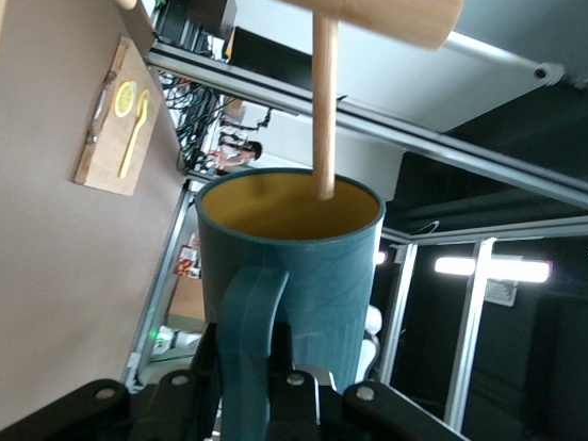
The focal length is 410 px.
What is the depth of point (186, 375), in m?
0.12
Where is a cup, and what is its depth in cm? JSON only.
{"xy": [287, 255], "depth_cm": 13.8}
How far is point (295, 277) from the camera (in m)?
0.14
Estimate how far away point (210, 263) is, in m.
0.16
